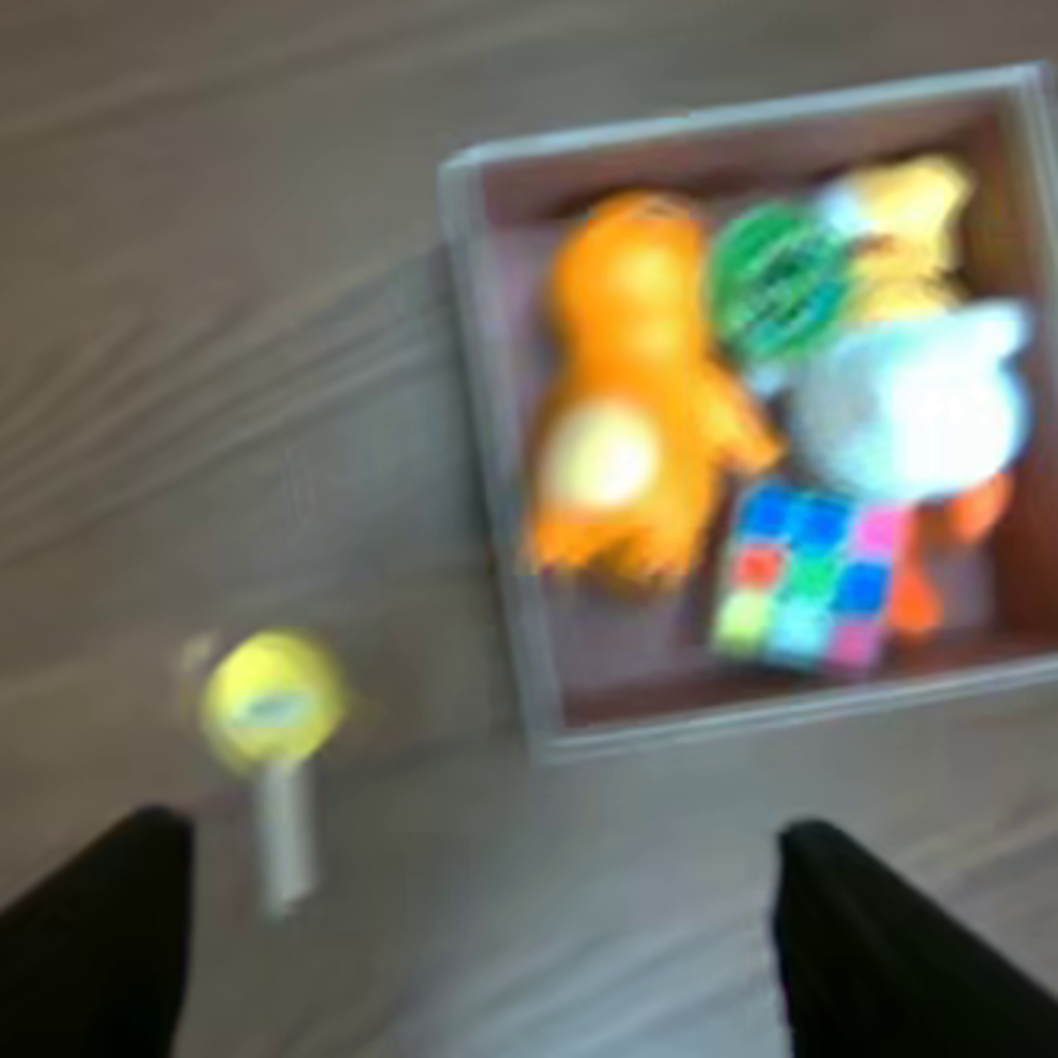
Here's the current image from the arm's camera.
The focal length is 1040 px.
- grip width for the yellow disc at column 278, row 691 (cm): 5.3
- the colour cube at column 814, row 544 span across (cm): 5.8
